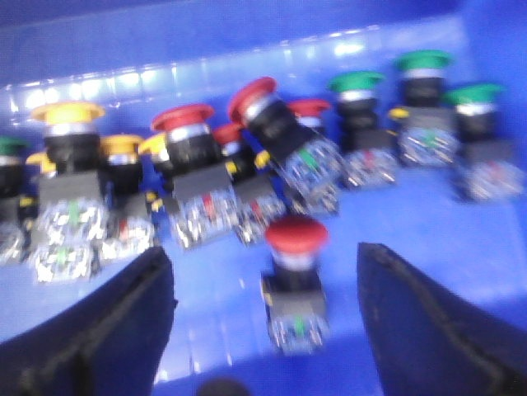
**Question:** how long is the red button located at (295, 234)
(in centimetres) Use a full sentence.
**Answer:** From one end to the other, the red button located at (295, 234) is roughly 3.7 centimetres.

